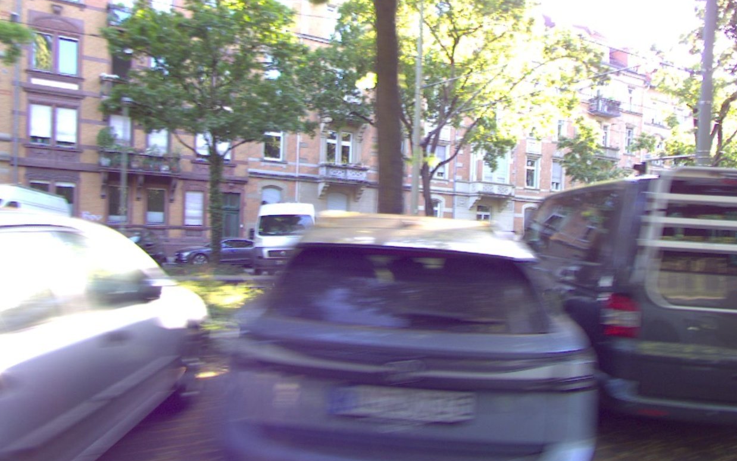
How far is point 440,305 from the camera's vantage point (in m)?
2.33

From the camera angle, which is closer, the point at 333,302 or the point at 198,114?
the point at 333,302

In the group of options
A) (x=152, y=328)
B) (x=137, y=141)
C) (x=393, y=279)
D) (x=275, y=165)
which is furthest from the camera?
(x=275, y=165)

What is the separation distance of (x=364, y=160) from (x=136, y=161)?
44.2 ft

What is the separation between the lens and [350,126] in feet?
125

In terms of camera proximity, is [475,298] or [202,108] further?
[202,108]

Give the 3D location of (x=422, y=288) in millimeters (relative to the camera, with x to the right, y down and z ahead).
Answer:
(224, 234, 2435)

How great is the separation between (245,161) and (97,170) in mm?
7900

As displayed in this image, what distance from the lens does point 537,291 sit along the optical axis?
2.61m

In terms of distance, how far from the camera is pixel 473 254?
2.71 metres

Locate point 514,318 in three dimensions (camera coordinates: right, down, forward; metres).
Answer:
(0.60, 0.35, 2.40)

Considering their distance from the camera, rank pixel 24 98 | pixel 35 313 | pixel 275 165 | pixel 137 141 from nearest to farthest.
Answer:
pixel 35 313 < pixel 24 98 < pixel 137 141 < pixel 275 165

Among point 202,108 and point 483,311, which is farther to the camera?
point 202,108

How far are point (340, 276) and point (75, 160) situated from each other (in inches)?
1225

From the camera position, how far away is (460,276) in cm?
253

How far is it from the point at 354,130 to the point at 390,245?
35846 mm

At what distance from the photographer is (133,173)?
103 ft

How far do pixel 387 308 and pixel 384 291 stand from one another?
157 mm

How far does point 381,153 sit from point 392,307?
6367 millimetres

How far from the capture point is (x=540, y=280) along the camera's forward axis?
271cm

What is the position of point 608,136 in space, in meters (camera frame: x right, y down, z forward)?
(20.99, -7.84, 51.21)

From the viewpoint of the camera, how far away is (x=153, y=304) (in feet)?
12.5

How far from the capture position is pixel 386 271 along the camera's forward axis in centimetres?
264
